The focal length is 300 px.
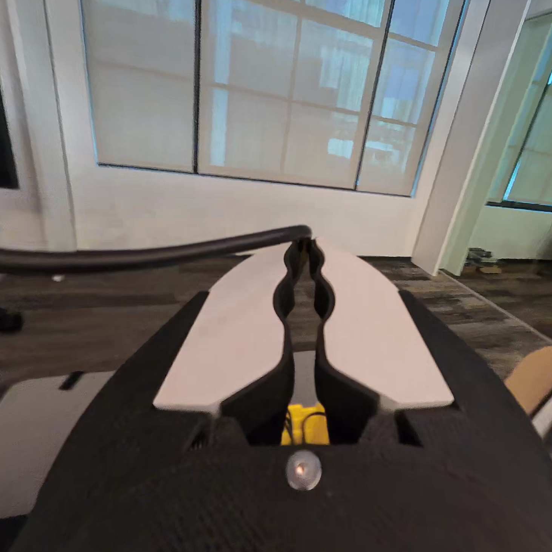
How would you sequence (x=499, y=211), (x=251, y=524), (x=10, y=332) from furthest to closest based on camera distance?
(x=499, y=211), (x=10, y=332), (x=251, y=524)

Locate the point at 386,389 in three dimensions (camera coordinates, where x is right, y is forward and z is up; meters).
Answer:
(0.025, 0.066, -0.025)

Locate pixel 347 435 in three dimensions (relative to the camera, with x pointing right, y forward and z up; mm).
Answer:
(116, 477, -245)

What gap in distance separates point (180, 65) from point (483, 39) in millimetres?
2699

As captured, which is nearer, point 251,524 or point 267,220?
point 251,524

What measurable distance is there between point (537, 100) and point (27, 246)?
16.673 feet

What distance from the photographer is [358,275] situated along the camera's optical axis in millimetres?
101

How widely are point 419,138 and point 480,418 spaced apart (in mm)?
3549

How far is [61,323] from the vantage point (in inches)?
76.23

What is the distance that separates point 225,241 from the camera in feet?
0.361

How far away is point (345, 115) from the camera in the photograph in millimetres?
2706

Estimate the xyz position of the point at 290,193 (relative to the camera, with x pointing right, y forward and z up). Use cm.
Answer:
(16.1, 284.2, 79.0)

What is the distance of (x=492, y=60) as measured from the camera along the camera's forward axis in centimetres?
240.2

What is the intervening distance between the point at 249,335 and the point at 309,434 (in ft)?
1.602

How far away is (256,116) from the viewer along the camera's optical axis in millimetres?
2569

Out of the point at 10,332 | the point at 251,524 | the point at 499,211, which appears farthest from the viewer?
the point at 499,211

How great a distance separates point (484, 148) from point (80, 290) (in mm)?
3793

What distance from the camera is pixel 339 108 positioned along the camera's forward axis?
2673mm

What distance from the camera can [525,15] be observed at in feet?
7.035

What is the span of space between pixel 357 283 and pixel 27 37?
2614 millimetres

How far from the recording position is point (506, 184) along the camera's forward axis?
3447 mm

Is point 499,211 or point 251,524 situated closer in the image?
point 251,524

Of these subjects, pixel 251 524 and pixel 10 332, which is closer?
pixel 251 524
